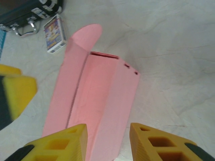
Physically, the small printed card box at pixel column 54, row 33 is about 92 mm in length.
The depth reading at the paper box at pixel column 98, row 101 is 146 mm.
